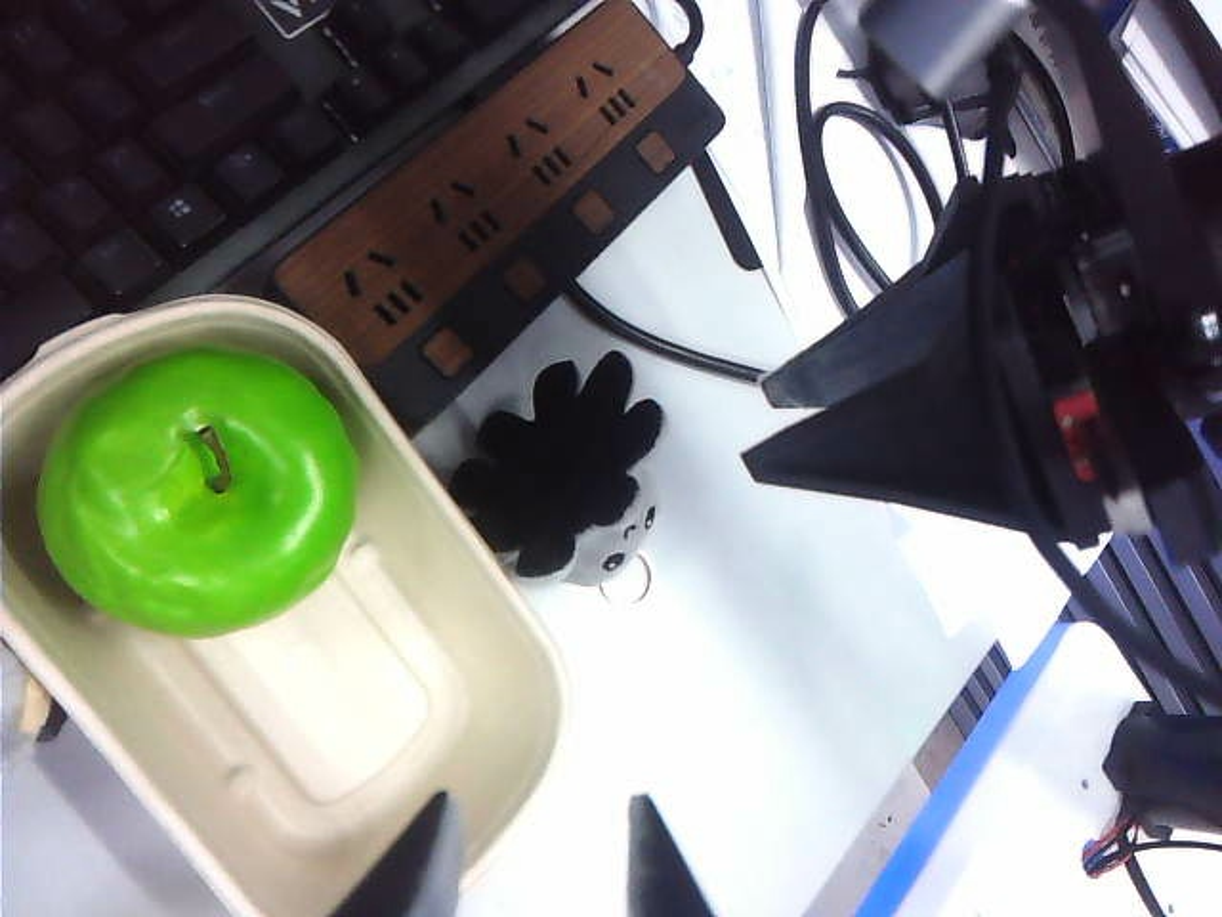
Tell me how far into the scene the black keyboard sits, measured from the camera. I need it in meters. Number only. 0.254
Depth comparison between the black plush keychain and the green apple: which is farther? black plush keychain
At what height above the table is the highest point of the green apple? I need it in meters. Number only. 0.074
